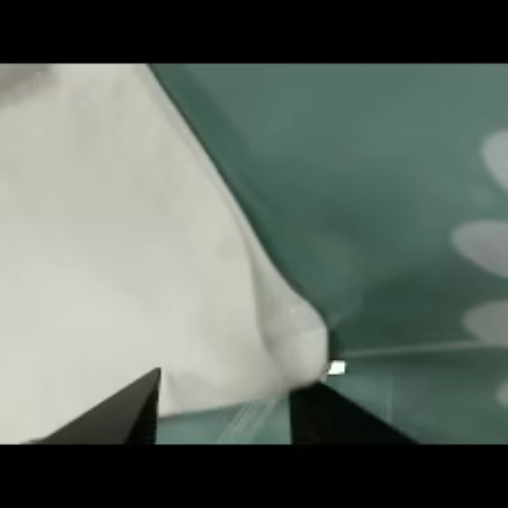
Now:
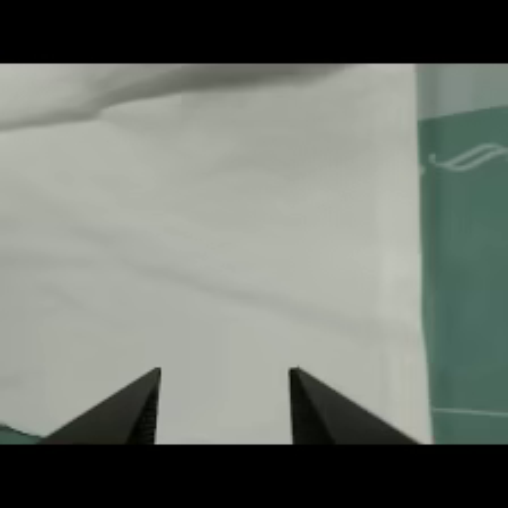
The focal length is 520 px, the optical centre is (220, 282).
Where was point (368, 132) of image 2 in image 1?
out of view
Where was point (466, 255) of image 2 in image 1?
[273, 114]
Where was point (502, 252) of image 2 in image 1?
[318, 92]
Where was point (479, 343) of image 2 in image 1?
[346, 248]
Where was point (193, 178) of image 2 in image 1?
out of view
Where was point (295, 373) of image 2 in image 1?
on the gripper
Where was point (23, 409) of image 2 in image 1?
out of view
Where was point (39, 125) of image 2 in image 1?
out of view
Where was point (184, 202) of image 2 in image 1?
out of view
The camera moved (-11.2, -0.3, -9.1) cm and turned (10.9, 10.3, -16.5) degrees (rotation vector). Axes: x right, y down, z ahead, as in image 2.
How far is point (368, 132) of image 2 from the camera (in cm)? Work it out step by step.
Match in image 1: out of view, so can't triangulate
Estimated depth: about 23.9 cm
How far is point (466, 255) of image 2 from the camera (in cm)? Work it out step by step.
Match in image 1: (273, 114)
Lens distortion: small
Without the rotation = (273, 114) rotated by (-10.9, -10.3, 16.5) degrees = (210, 226)
Shift in x = 210 - 466 = -256 px
Pixels from centre = 210 - 220 = -10 px
Depth = (focal length * move right - pixels from centre * move ahead) / shift = (520 * (-11.2) - (-10) * (-9.1)) / (-256) = (-5824 - 91) / (-256) = -5915 / (-256) = 23.1 cm
